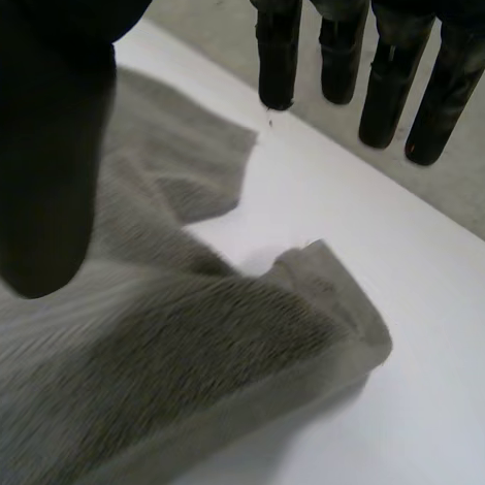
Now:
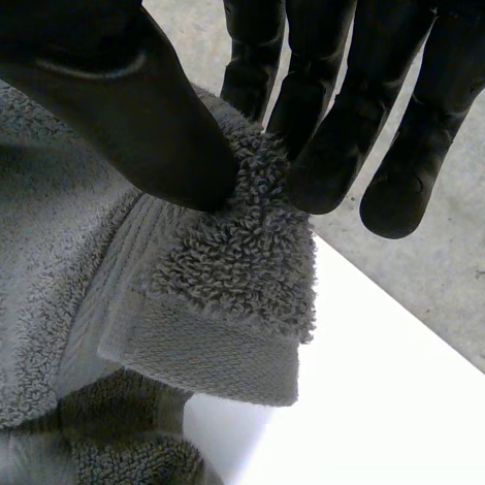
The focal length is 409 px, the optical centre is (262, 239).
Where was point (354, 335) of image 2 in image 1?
[414, 238]
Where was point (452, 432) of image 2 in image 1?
out of view
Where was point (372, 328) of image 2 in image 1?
[427, 234]
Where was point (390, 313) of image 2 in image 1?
[442, 223]
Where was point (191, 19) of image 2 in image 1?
out of view
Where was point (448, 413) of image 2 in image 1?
out of view
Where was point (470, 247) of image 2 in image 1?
out of view
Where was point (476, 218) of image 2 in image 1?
out of view
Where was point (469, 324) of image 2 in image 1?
out of view
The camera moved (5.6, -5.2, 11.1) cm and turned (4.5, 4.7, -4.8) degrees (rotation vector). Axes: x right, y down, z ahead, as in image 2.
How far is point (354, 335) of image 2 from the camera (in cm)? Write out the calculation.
In image 1: (414, 238)
Lens distortion: small
Without the rotation = (414, 238) rotated by (-4.5, -4.7, 4.8) degrees = (376, 281)
Shift in y = 281 - 335 = -54 px
Pixels from centre = 281 - 239 = 42 px
Depth = (focal length * move down - pixels from centre * move ahead) / shift = (409 * (-5.2) - 42 * 11.1) / (-54) = (-2126.8 - 466.2) / (-54) = -2593 / (-54) = 48.0 cm
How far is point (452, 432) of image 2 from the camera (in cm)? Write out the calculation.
In image 1: out of view, so can't triangulate
Depth by eye: about 40.5 cm
